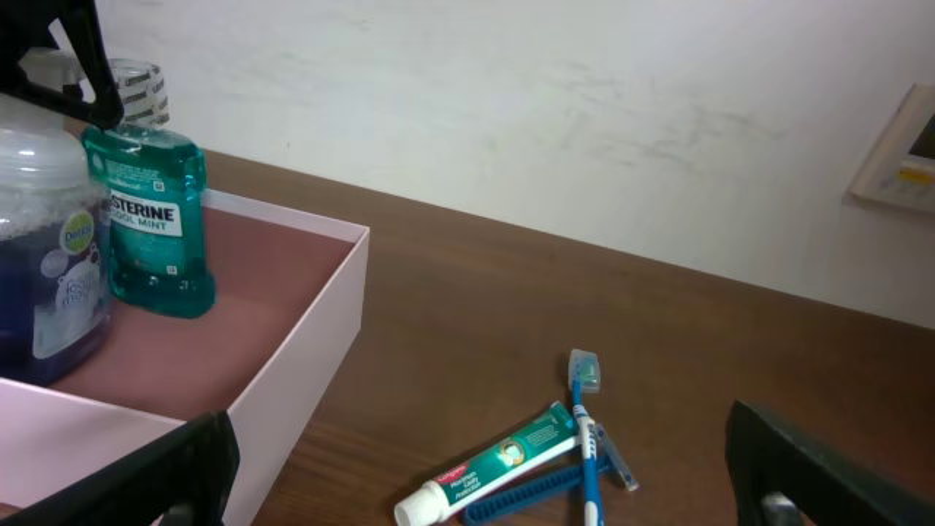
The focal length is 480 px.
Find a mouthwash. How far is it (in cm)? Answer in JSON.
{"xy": [143, 159], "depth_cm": 29.1}
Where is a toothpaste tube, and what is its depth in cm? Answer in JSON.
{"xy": [544, 439], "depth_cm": 30.6}
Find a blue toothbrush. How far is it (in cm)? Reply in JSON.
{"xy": [582, 364], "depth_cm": 37.8}
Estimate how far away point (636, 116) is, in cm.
55.1
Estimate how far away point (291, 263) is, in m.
0.365
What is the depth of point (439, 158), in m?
0.616
